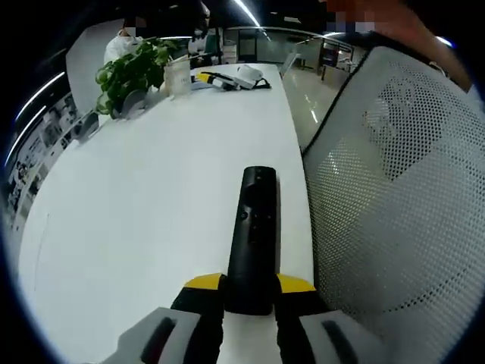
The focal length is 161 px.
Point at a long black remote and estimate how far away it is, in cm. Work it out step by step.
Location: (255, 235)
Endpoints: (233, 237), (276, 243)
Size in the image = √((276 − 233)² + (243 − 237)²) = 43 px
True size ≈ 3.5 cm
Depth = focal length × true size ÷ size in the image = 161 × 3.5 ÷ 43 = 13.1 cm
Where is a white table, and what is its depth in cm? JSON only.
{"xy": [136, 212], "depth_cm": 16.1}
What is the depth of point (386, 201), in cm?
9.5
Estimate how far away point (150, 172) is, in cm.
20.4
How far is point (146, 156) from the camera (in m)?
0.230
